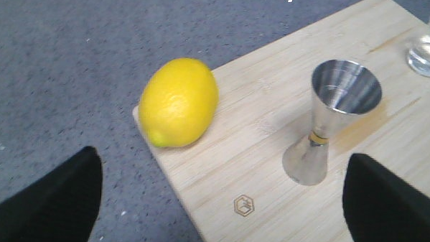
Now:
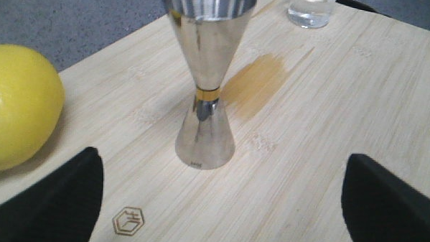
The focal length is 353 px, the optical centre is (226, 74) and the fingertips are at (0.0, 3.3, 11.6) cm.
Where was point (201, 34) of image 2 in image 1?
[332, 116]
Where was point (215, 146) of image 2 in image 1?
[313, 172]
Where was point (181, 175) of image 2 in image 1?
[284, 183]
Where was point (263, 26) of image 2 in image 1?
[379, 63]
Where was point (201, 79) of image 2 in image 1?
[318, 129]
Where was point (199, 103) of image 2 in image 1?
[311, 141]
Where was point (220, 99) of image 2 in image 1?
[327, 143]
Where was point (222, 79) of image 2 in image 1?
[333, 133]
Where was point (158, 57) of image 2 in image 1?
[283, 74]
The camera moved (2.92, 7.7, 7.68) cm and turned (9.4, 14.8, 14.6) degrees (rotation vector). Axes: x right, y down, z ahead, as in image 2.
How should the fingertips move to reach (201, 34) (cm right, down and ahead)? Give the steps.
Match in image 1: (332, 116)
Lens distortion: small
Without the rotation = (332, 116) rotated by (-9.4, -14.8, -14.6) degrees = (254, 156)
Parallax in y = 156 - 34 = 122 px
Pixels from centre = 156 - 74 = 82 px
Depth = (focal length * move down - pixels from centre * move ahead) / parallax = (353 * 7.7 - 82 * 7.68) / 122 = (2718.1 - 629.76) / 122 = 2088.34 / 122 = 17.1 cm
Right of the camera = (x - centre x) * depth / focal length = (201 - 226) * 17.1 / 353 = -1.2 cm
Down from the camera = (y - centre y) * depth / focal length = (34 - 74) * 17.1 / 353 = -1.9 cm
From the fingertips = (right, down, depth) - fingertips = (-1.2, -1.9, 17.1) - (0.0, 3.3, 11.6) = (-1.2, -5.2, 5.5) cm
Between the fingers? no
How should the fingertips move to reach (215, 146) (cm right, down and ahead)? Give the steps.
Match in image 1: (313, 172)
Lens distortion: small
Without the rotation = (313, 172) rotated by (-9.4, -14.8, -14.6) degrees = (253, 218)
Parallax in y = 218 - 146 = 72 px
Pixels from centre = 218 - 74 = 144 px
Depth = (focal length * move down - pixels from centre * move ahead) / parallax = (353 * 7.7 - 144 * 7.68) / 72 = (2718.1 - 1105.92) / 72 = 1612.18 / 72 = 22.4 cm
Right of the camera = (x - centre x) * depth / focal length = (215 - 226) * 22.4 / 353 = -0.7 cm
Down from the camera = (y - centre y) * depth / focal length = (146 - 74) * 22.4 / 353 = 4.6 cm
From the fingertips = (right, down, depth) - fingertips = (-0.7, 4.6, 22.4) - (0.0, 3.3, 11.6) = (-0.7, 1.3, 10.8) cm
Between the fingers? no
